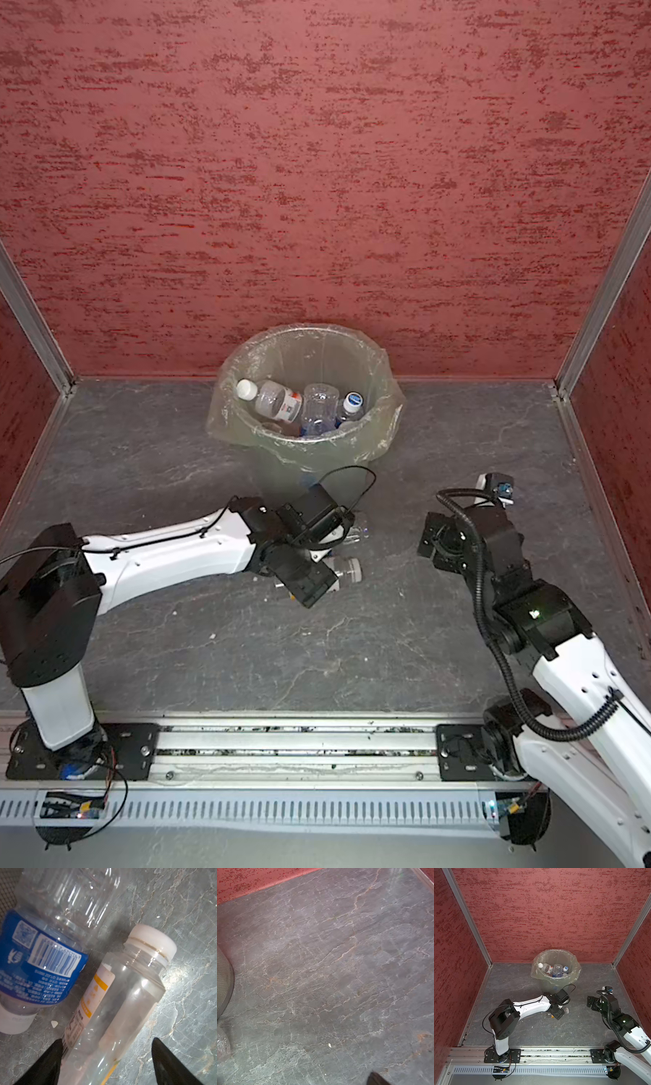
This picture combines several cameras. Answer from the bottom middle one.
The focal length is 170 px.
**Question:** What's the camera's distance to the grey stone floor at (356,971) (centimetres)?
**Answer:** about 33.5 cm

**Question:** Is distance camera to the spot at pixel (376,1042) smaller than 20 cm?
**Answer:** no

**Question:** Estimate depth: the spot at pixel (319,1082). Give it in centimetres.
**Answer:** about 24.4 cm

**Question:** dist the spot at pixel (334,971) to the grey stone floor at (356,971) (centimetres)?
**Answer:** about 3.9 cm

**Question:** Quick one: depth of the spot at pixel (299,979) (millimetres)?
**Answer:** about 329 mm

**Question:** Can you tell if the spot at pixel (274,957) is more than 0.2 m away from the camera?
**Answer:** yes

